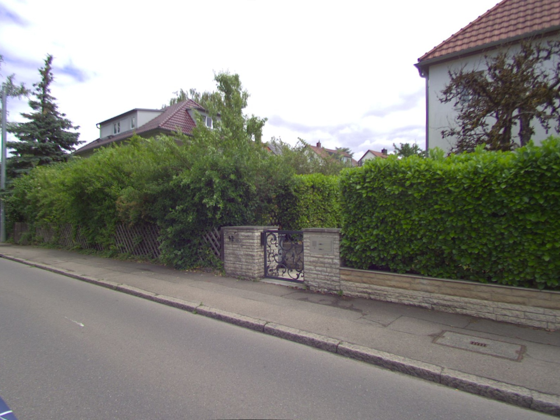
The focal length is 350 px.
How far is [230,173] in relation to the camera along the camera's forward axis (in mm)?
8218

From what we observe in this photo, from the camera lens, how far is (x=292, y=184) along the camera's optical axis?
27.9 ft

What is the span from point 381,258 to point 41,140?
22.5 metres

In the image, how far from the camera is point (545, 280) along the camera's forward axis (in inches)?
181

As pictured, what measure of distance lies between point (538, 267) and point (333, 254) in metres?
2.84

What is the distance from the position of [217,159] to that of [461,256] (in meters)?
5.30

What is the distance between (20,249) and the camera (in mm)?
15888

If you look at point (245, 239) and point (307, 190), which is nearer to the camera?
point (245, 239)

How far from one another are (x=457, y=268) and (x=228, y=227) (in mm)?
5006

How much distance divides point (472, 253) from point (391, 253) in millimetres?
1111

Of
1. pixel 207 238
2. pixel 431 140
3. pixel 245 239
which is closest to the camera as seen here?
pixel 245 239

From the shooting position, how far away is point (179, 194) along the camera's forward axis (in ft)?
28.8

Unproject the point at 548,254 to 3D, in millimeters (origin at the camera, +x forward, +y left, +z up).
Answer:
(4451, -3207, -524)

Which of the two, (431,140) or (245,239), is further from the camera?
(431,140)

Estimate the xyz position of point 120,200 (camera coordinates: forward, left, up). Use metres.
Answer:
(10.82, 5.12, 0.31)

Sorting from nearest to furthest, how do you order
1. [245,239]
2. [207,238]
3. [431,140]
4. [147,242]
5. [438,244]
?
[438,244], [245,239], [207,238], [147,242], [431,140]

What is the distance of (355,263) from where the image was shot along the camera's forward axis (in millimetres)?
6119

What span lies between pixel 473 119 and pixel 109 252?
38.9 ft

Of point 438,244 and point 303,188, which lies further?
point 303,188

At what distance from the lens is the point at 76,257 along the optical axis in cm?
1207

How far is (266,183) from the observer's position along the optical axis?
9551 mm

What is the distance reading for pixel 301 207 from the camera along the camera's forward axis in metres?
9.40

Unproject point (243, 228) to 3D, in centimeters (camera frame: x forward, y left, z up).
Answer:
(766, 81, -39)
